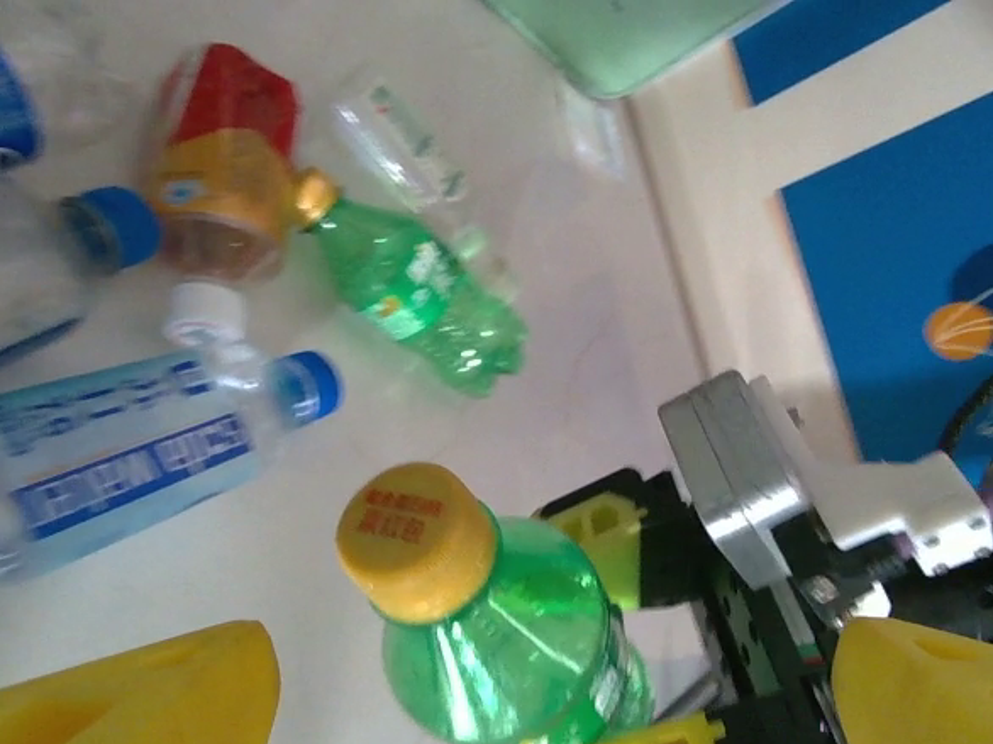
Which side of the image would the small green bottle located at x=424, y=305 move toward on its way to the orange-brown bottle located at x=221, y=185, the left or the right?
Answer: Left
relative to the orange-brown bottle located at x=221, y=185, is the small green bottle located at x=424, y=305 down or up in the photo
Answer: Down
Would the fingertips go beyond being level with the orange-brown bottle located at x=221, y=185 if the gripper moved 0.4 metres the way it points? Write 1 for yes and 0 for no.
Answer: 1
